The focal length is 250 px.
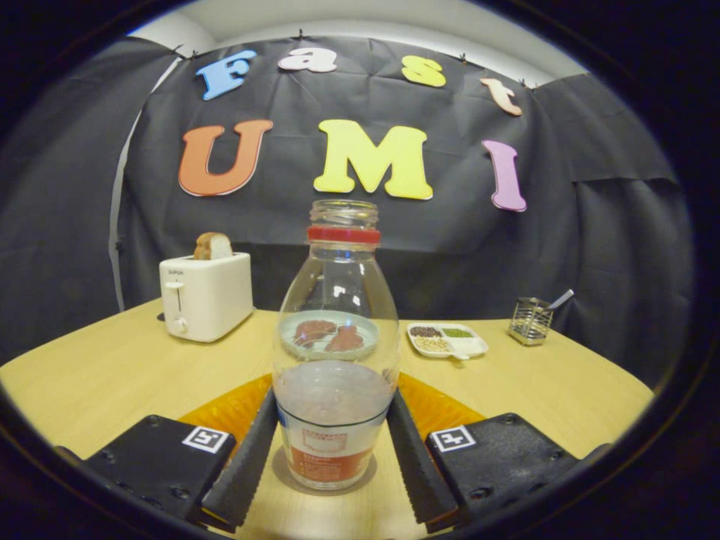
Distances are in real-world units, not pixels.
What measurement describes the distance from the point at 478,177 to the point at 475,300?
449 mm

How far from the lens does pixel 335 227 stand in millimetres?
96

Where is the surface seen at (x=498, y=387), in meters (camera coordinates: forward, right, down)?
(0.276, 0.203, 0.186)

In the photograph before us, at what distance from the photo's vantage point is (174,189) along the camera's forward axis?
0.583m

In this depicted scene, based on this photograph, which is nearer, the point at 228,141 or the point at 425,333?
the point at 425,333

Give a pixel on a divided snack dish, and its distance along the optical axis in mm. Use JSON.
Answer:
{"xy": [447, 340], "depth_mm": 444}

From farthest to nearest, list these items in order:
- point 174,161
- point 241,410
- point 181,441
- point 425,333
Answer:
point 174,161
point 425,333
point 241,410
point 181,441

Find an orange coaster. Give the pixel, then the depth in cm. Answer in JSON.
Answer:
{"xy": [225, 411], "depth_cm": 8.3}

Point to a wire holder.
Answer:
[530,321]

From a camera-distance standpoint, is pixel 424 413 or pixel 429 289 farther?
pixel 429 289

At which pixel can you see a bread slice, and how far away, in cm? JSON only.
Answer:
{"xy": [213, 246], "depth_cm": 43.0}

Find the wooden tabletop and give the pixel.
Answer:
[96,377]

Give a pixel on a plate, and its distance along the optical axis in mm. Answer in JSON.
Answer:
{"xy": [328, 335], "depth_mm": 90}

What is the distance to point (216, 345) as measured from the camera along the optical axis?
0.363 meters

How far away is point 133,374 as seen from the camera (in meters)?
0.203

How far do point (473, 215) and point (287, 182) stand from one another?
55.2cm

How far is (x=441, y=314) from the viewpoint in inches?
27.19

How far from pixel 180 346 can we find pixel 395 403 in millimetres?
403

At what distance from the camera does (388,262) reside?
0.660 metres

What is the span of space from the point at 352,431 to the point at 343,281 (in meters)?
0.078

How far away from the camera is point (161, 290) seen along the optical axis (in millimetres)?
338

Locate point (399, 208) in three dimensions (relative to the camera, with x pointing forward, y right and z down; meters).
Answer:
(0.661, 0.111, -0.192)

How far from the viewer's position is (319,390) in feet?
0.288
